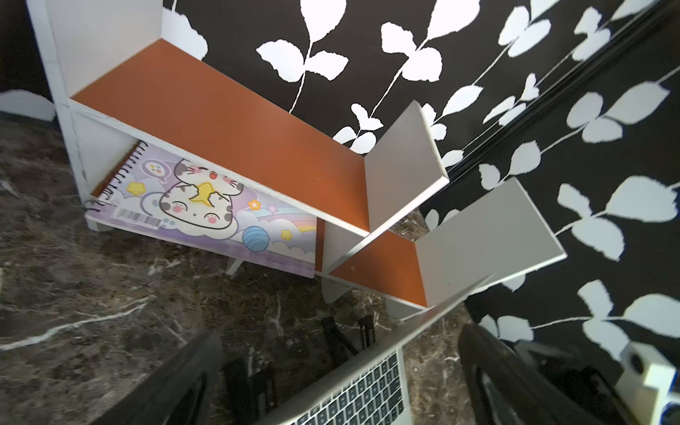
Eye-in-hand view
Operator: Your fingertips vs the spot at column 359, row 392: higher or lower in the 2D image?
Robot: higher
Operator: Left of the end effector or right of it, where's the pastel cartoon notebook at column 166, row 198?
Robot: left
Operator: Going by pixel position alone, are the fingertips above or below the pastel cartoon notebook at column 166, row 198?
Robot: below
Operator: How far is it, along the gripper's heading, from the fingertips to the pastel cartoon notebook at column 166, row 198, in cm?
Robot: 22.0
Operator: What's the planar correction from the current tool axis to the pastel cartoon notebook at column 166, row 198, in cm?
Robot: left: 21.8, down: 4.4
